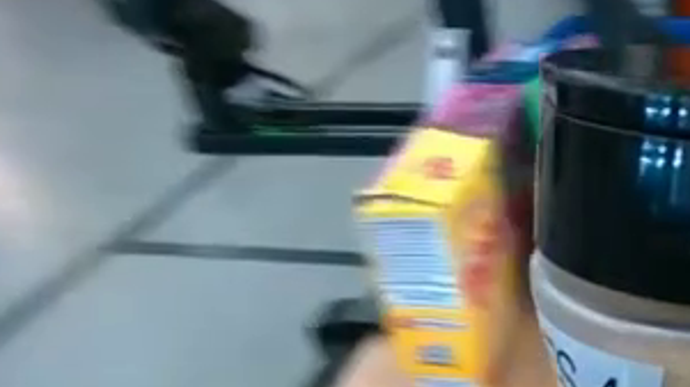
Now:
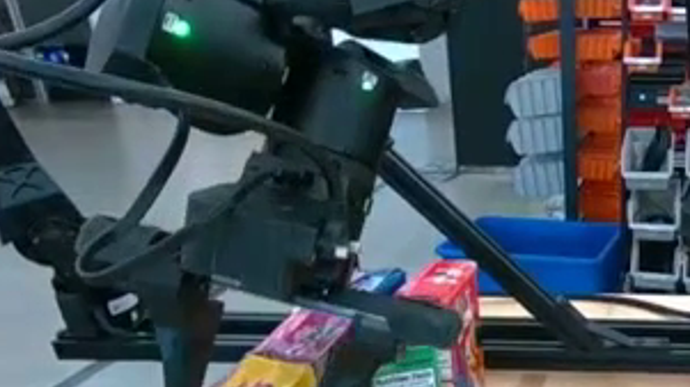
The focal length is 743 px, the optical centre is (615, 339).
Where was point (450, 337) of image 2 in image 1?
hidden
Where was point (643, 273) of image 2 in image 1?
out of view
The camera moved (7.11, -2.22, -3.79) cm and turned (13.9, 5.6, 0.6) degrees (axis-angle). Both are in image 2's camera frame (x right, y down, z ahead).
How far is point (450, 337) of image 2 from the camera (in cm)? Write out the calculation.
Match in image 1: hidden, so can't triangulate
Depth by eye ≈ 37.2 cm
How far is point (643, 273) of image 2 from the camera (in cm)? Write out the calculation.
Match in image 1: out of view, so can't triangulate
Depth by eye ≈ 234.8 cm
